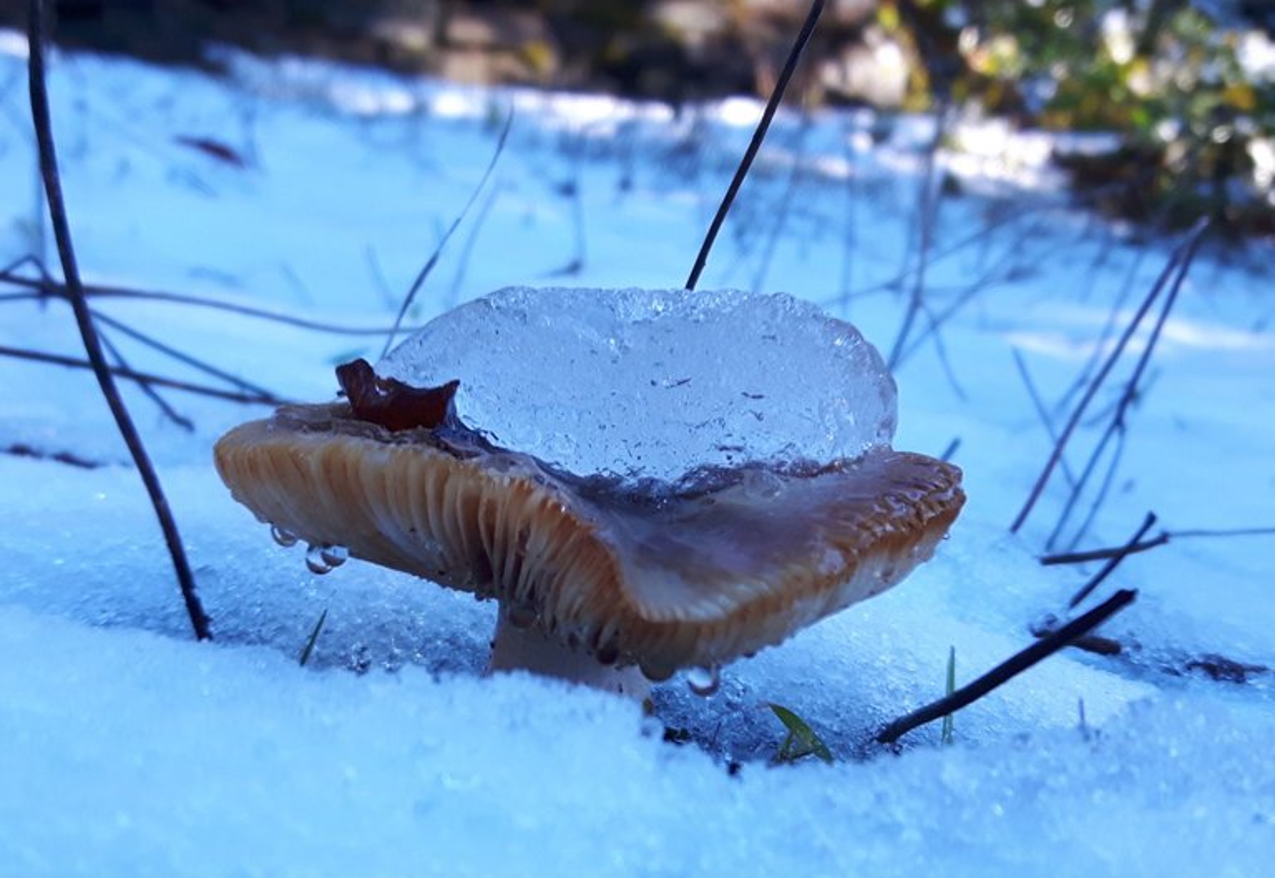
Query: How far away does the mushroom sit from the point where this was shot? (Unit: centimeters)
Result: ~17.1 cm
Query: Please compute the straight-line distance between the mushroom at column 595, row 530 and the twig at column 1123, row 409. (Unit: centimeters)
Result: ~14.5 cm
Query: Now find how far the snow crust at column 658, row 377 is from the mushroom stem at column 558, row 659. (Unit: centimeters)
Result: ~3.3 cm
